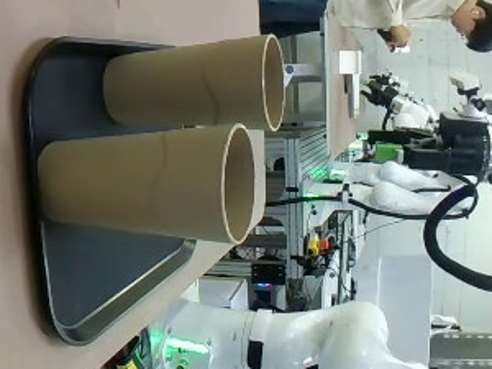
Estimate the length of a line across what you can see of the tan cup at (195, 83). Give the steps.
Actual span: about 16.4 cm
Opposite edges: (104, 83), (282, 83)
Apparent span = 282 - 104 = 178 px
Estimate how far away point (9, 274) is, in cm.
42.2
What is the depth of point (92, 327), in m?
0.524
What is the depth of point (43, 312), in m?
0.466
